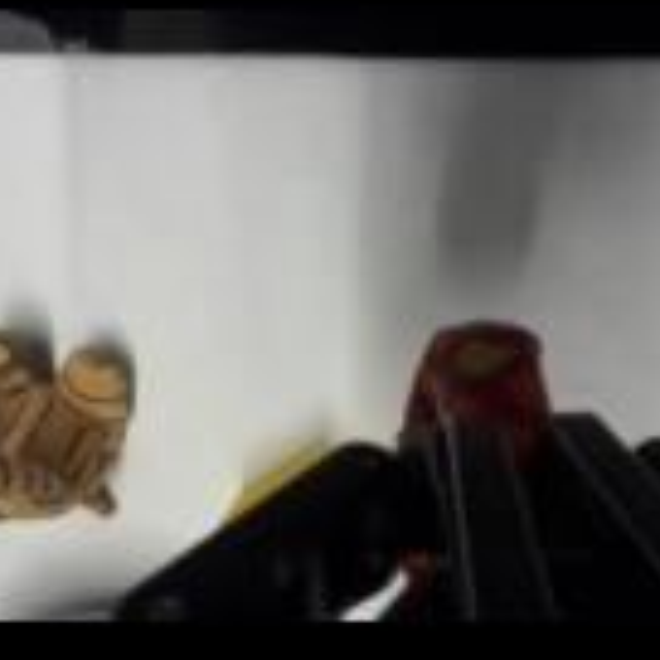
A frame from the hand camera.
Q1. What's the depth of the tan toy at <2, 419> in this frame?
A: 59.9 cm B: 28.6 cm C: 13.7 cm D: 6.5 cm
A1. B: 28.6 cm

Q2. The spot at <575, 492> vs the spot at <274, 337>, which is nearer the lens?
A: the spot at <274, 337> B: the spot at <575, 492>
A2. B: the spot at <575, 492>

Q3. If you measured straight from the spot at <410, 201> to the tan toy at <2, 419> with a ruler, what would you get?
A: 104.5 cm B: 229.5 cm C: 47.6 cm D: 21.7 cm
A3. D: 21.7 cm

